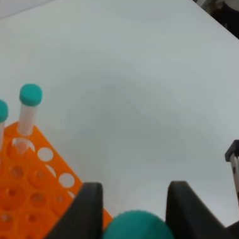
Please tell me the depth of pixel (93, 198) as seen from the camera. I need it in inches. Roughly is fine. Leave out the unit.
4

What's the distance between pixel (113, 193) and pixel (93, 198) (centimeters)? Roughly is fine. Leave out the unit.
29

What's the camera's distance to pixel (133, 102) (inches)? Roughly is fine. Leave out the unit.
19

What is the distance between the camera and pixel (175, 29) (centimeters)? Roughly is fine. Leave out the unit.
59

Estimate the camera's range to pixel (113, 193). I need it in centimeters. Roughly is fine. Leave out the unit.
39

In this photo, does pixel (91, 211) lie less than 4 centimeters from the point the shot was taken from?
no

